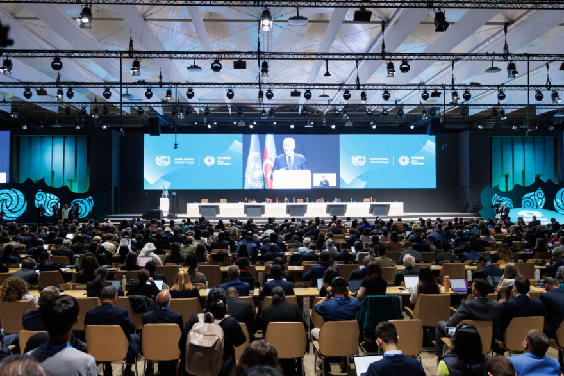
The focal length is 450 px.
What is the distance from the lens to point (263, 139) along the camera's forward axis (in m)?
23.9

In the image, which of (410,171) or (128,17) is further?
(410,171)

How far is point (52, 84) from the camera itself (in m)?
15.8

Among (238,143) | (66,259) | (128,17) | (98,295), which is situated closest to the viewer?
(98,295)

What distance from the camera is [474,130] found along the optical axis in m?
25.2

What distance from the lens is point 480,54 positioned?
11924mm

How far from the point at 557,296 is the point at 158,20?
1115 centimetres

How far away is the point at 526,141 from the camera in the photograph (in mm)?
26700

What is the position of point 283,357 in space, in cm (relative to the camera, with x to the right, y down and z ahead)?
(2, 166, 446)

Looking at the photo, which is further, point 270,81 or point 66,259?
point 270,81

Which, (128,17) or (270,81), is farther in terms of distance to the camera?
(270,81)

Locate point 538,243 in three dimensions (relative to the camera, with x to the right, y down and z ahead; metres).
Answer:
(5.42, 1.18, 9.52)

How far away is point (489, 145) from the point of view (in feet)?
83.7

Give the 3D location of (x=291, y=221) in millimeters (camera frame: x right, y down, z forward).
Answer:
(334, 1131, 15063)

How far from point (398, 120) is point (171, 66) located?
1370cm

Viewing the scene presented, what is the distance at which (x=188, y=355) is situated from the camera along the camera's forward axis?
322 centimetres

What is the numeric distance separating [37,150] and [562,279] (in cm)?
2575

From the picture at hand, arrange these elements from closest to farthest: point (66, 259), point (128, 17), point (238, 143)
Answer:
point (66, 259) < point (128, 17) < point (238, 143)

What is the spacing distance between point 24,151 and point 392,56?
21.2 meters

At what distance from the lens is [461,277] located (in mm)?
7851

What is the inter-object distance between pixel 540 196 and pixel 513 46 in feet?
33.1

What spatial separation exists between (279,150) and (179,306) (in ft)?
62.2

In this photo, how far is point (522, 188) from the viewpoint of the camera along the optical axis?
20.7 meters
